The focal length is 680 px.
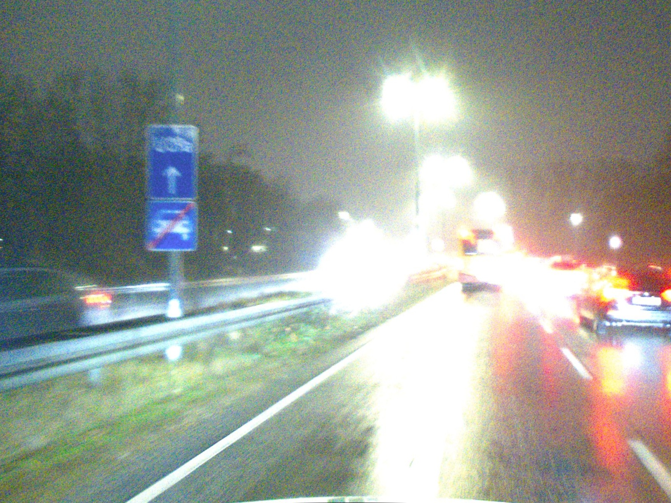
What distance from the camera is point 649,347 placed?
1226 centimetres

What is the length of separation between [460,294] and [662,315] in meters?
21.3

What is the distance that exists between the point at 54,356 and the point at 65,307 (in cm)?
497

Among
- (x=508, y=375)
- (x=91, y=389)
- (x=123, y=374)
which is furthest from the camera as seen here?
(x=508, y=375)

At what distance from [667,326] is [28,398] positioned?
1258 centimetres

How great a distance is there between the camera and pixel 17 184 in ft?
153

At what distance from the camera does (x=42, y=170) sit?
4526 cm

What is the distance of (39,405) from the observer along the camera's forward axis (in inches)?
235

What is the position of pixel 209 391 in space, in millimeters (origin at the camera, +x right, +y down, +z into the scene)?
(-1398, 1480, 7550)

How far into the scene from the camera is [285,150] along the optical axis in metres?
8.61

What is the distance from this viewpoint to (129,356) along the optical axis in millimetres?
7013

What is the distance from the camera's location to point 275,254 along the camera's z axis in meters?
60.9

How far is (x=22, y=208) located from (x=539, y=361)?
42.8 m

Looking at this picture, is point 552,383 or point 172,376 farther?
point 552,383

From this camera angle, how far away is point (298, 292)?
13.5 metres

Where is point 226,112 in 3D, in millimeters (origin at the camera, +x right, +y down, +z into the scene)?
(-1401, -1715, 8748)

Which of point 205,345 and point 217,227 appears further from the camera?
point 205,345

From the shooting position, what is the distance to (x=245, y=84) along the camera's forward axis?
335 inches

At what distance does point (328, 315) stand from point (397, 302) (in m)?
8.11

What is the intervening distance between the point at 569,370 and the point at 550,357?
140cm

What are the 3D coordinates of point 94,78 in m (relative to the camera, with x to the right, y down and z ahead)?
(-2.87, -1.96, 8.11)

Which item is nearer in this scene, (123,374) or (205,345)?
(123,374)

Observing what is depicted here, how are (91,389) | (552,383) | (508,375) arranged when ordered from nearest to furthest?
(91,389) → (552,383) → (508,375)
